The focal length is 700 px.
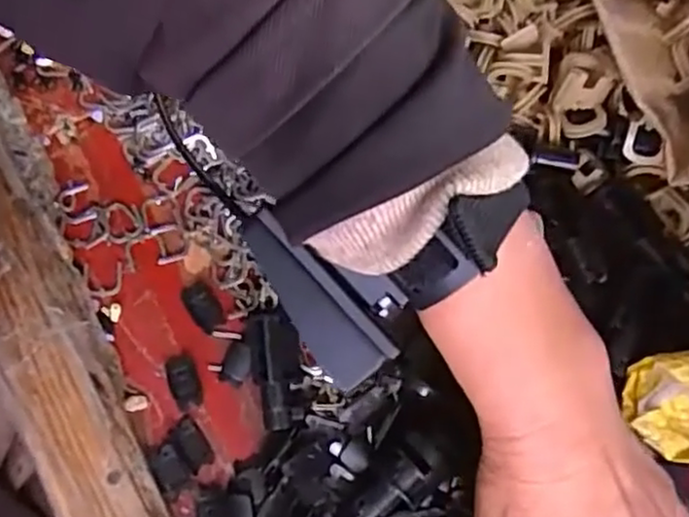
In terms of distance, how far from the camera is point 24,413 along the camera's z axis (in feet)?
1.021

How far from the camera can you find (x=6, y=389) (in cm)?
31.3

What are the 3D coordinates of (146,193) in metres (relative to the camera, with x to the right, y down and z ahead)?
(-0.100, -0.033, 0.352)

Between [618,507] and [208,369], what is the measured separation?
185mm

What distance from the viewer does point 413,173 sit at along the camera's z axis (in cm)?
18.9

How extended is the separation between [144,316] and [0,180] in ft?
0.318

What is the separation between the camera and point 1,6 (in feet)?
0.608

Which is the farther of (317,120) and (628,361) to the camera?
(628,361)

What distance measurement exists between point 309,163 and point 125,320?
17.9cm

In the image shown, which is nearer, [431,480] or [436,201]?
[436,201]

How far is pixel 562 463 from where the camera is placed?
0.762ft

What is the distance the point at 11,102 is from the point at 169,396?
0.570 ft

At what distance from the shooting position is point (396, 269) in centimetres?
20.6

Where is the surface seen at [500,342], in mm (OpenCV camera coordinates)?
(49, 26, 219)

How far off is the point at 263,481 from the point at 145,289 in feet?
0.353

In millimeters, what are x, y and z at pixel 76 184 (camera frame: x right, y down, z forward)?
(-135, -37, 353)

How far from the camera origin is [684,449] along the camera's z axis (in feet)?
1.026

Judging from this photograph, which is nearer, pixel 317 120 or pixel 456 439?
pixel 317 120

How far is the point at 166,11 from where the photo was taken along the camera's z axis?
0.600 ft

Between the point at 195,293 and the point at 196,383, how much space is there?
4.2cm

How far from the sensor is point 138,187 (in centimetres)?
35.3

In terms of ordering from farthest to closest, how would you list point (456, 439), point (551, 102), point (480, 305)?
point (551, 102)
point (456, 439)
point (480, 305)

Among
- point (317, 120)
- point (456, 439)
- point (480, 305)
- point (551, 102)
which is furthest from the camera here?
point (551, 102)
